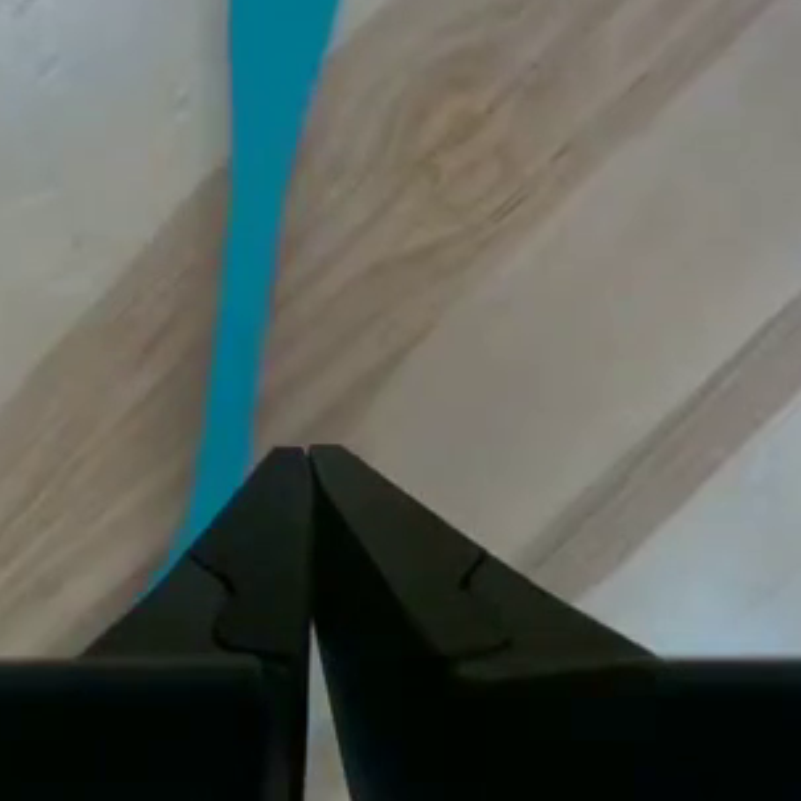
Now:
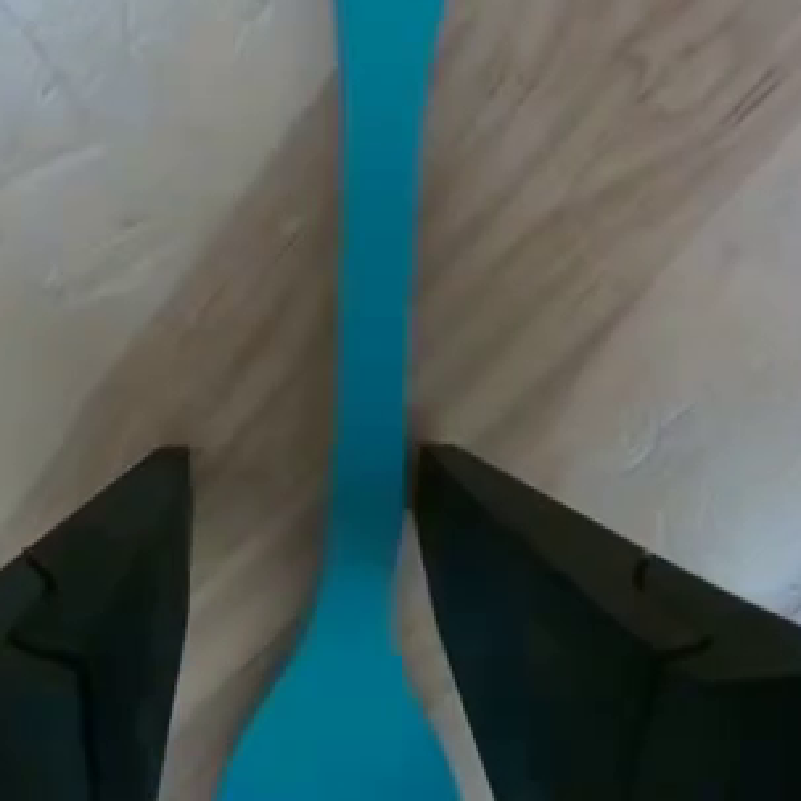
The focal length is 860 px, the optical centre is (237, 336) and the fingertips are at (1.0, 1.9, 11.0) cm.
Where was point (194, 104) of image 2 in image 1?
[130, 167]
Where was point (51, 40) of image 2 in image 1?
[37, 115]
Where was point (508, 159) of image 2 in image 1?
[342, 227]
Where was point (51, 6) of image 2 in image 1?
[40, 92]
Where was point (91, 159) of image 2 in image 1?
[55, 197]
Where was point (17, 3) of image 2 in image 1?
[16, 87]
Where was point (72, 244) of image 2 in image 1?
[36, 252]
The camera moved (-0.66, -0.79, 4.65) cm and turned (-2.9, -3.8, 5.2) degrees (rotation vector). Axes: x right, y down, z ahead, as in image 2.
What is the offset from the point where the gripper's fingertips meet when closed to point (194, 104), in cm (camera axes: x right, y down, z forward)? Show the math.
Match in image 1: (130, 167)
Lens distortion: small
With the camera's turn undone = (130, 167) rotated by (2.9, 3.8, -5.2) degrees = (170, 131)
Parallax in y = 131 - 104 = 27 px
Pixels from centre = 131 - 336 = -205 px
Depth = (focal length * move down - pixels from centre * move ahead) / parallax = (860 * (-0.79) - (-205) * 4.65) / 27 = (-679.4 - (-953.25)) / 27 = 273.85 / 27 = 10.1 cm
Right of the camera = (x - centre x) * depth / focal length = (194 - 237) * 10.1 / 860 = -0.5 cm
Down from the camera = (y - centre y) * depth / focal length = (104 - 336) * 10.1 / 860 = -2.7 cm
Offset = (right, down, depth) - fingertips = (-0.5, -2.7, 10.1) - (1.0, 1.9, 11.0) = (-1.5, -4.6, -0.9) cm
Between the fingers? no
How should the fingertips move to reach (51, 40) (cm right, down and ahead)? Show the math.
Match in image 1: (37, 115)
Lens distortion: small
With the camera's turn undone = (37, 115) rotated by (2.9, 3.8, -5.2) degrees = (73, 88)
Parallax in y = 88 - 40 = 48 px
Pixels from centre = 88 - 336 = -248 px
Depth = (focal length * move down - pixels from centre * move ahead) / parallax = (860 * (-0.79) - (-248) * 4.65) / 48 = (-679.4 - (-1153.2)) / 48 = 473.8 / 48 = 9.9 cm
Right of the camera = (x - centre x) * depth / focal length = (51 - 237) * 9.9 / 860 = -2.1 cm
Down from the camera = (y - centre y) * depth / focal length = (40 - 336) * 9.9 / 860 = -3.4 cm
Offset = (right, down, depth) - fingertips = (-2.1, -3.4, 9.9) - (1.0, 1.9, 11.0) = (-3.1, -5.3, -1.1) cm
Between the fingers? no
